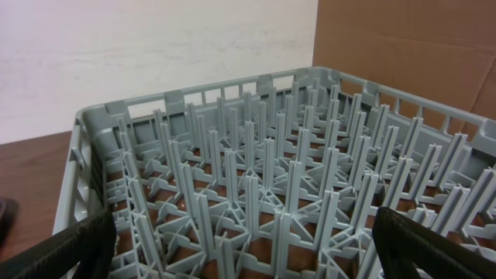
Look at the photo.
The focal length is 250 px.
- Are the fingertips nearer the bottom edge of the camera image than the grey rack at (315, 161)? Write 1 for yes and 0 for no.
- 1
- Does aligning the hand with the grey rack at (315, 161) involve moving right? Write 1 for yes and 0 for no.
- 1
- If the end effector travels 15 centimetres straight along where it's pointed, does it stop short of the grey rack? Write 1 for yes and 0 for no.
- 1
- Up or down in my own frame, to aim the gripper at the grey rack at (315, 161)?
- down
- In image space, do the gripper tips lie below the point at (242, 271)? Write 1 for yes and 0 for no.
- 0
